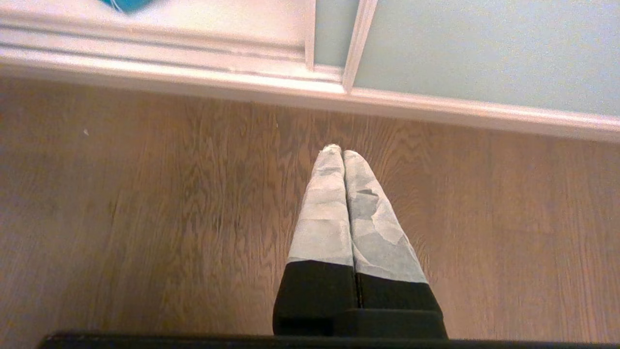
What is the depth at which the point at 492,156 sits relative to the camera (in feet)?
2.335

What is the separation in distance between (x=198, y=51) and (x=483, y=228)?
2.378ft

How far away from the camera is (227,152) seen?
27.09 inches

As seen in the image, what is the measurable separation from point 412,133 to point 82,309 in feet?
2.592

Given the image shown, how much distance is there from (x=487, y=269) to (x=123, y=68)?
0.882 m

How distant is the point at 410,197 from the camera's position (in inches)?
27.01

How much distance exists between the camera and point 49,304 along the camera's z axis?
2.019 ft

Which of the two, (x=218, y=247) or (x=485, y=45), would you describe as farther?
(x=218, y=247)

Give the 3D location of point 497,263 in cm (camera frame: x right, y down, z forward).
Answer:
(40.2, 18.8, 66.9)

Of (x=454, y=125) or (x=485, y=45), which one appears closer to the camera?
(x=485, y=45)

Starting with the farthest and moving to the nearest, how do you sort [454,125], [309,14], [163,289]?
[454,125], [163,289], [309,14]

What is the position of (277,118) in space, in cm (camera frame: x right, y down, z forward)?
(-7.8, -13.2, 70.7)

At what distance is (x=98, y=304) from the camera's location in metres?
0.619

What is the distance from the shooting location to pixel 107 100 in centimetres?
70.2

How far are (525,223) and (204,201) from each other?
27.96 inches

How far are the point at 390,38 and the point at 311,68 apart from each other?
21.3 centimetres

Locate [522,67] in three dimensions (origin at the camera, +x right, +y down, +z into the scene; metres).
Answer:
(0.342, -0.179, 0.499)

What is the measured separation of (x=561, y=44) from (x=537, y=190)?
380 mm

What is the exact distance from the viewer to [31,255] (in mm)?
631

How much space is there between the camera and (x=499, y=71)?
51.4 cm

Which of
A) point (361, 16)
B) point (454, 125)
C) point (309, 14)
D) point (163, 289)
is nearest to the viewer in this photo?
point (361, 16)

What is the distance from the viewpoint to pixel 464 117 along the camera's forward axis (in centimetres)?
68.8

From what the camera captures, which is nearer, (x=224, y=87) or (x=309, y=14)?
(x=309, y=14)
